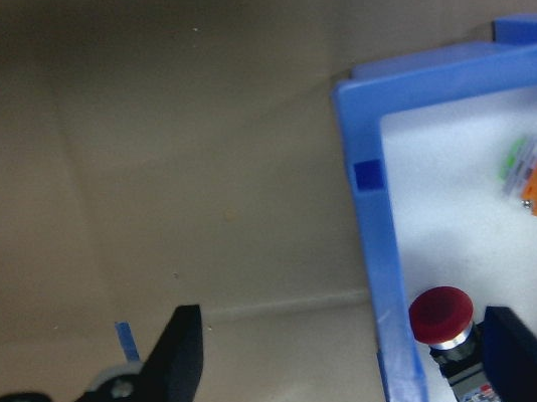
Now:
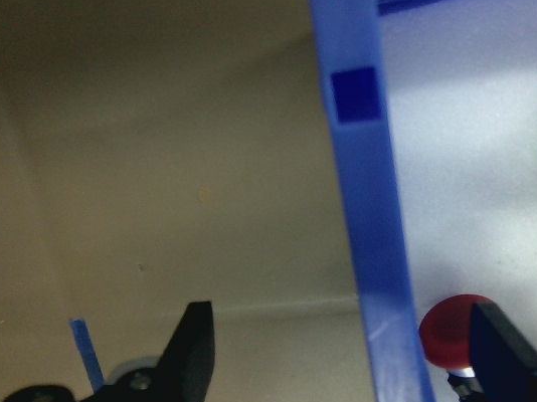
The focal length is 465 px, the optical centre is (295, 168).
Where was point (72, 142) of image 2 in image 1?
[120, 177]
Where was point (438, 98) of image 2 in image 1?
[417, 138]
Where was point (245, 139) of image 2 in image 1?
[264, 171]
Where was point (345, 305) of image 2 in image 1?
[346, 299]
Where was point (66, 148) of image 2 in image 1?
[114, 182]
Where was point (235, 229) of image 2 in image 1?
[256, 243]
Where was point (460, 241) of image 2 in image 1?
[436, 246]
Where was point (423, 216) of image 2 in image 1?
[407, 228]
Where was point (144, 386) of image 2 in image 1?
on the gripper
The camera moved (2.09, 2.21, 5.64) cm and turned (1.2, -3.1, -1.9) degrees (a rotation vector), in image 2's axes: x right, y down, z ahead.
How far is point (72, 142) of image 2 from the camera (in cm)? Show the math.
In image 1: (120, 177)
Lens distortion: small
Corrected for the turn = (120, 177) rotated by (-1.2, 3.1, 1.9) degrees = (148, 181)
Parallax in x = 148 - 72 = 76 px
Pixels from centre = 148 - 295 = -147 px
Depth = (focal length * move right - pixels from centre * move ahead) / parallax = (465 * 2.09 - (-147) * 5.64) / 76 = (971.85 - (-829.08)) / 76 = 1800.93 / 76 = 23.7 cm
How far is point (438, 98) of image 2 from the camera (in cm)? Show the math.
In image 1: (417, 138)
Lens distortion: small
Corrected for the turn = (417, 138) rotated by (-1.2, 3.1, 1.9) degrees = (445, 152)
Parallax in y = 152 - 98 = 54 px
Pixels from centre = 152 - 168 = -16 px
Depth = (focal length * move down - pixels from centre * move ahead) / parallax = (465 * 2.21 - (-16) * 5.64) / 54 = (1027.65 - (-90.24)) / 54 = 1117.89 / 54 = 20.7 cm
